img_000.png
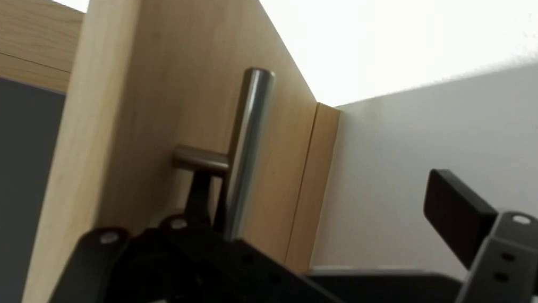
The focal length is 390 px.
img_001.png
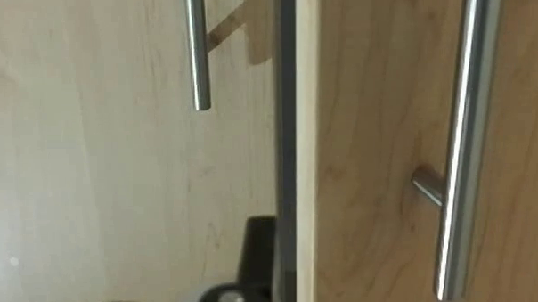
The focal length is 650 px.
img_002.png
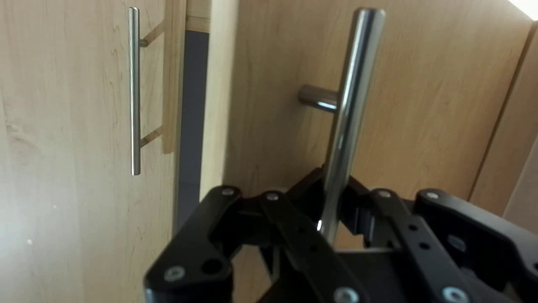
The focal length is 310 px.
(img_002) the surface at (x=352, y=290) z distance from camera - 7.0 centimetres
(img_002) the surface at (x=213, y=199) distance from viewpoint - 12.5 centimetres
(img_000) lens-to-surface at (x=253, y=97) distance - 14.6 centimetres
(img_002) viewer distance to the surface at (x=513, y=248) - 9.4 centimetres
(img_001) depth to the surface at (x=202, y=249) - 52.5 centimetres
